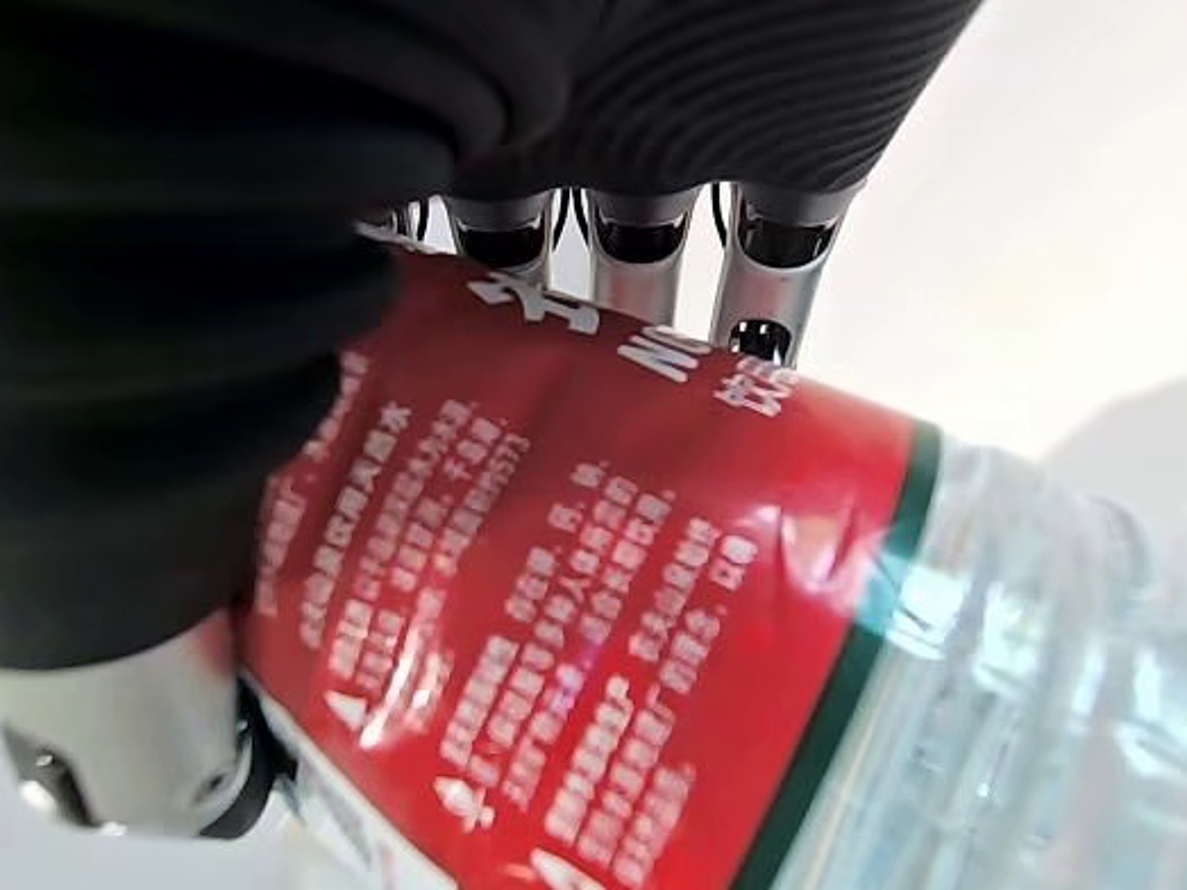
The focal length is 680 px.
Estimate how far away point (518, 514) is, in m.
0.077
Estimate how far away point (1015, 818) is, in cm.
6.3
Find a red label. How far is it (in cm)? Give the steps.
Pixel: (570, 546)
Edge pixels: (437, 865), (652, 327)
Apparent size = sqrt((652 - 437)^2 + (865 - 327)^2) = 579 px
Physical size ≈ 6.7 cm
Distance = focal length * physical size / apparent size = 680 * 6.7 / 579 = 7.9 cm
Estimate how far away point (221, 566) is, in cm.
7.2
